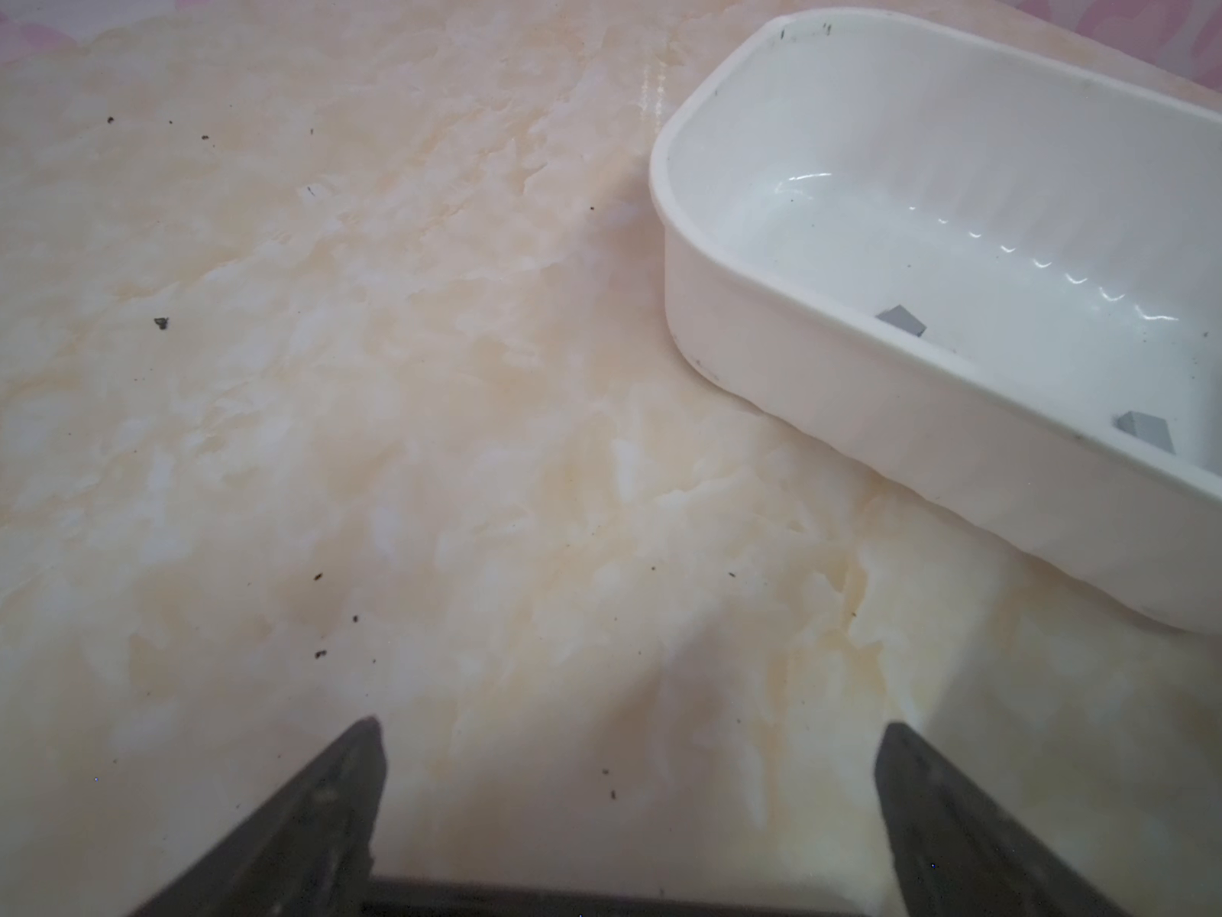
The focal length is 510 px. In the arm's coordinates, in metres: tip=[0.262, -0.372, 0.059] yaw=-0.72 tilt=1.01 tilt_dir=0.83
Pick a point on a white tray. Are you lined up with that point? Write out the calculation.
White tray: at (1130, 253)
Where the gripper would land if it went straight down: (612, 764)
Error right in the image: about 0.214 m
Error up in the image: about 0.172 m
Image right, in the arm's axes = (cos(yaw), sin(yaw)) = (cos(-0.72), sin(-0.72)) = (0.752, -0.659)
Image up, in the arm's axes = (-sin(yaw), cos(yaw)) = (0.659, 0.752)
Move = error right * image right + error up * image up = 0.214 * (0.752, -0.659) + 0.172 * (0.659, 0.752) = (0.274, -0.012) m
Target = tip + move = (0.262, -0.372) + (0.274, -0.012) = (0.536, -0.384) m
Distance to move = sqrt(0.274^2 + (-0.012)^2) = 0.274 m
Lined up (within 0.02 m)? 0.274 >= 0.02, so no
